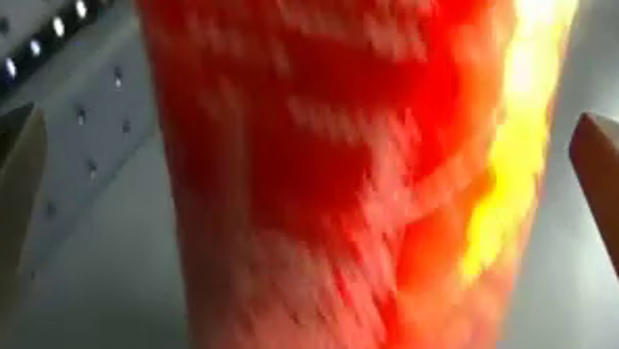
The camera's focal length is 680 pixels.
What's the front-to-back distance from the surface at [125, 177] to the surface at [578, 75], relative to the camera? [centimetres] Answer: 6.4
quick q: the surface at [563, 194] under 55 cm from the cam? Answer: Yes.
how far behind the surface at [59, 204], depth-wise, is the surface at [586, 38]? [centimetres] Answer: 13.2
